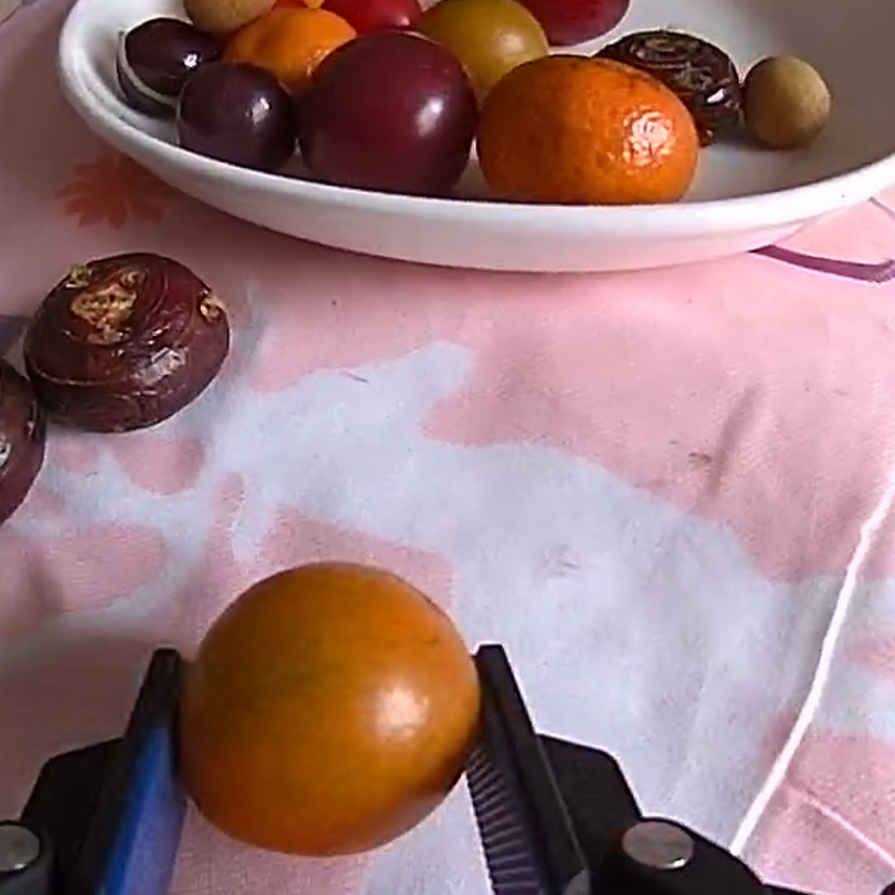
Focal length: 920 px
**If the camera's view of one object were obstructed by the other after lining them up, which would be getting obstructed, the tan longan or the small orange fruit located at (330, 708)?**
The tan longan

**If the tan longan were dragged vertically to the bottom of the photo, would the bottom-right quarter contain it?**
Yes

**To crop this photo so the tan longan stays in but the small orange fruit located at (330, 708) is cut off, which side should I trim from, right or left?**
Left

**In top-left-origin pixel coordinates, would checking whether the y of the small orange fruit located at (330, 708) is below the y of the tan longan numerically return true?**
No

**Treating the picture as a map oriented with south at the top, which is further south: the tan longan or the small orange fruit located at (330, 708)?**
The tan longan

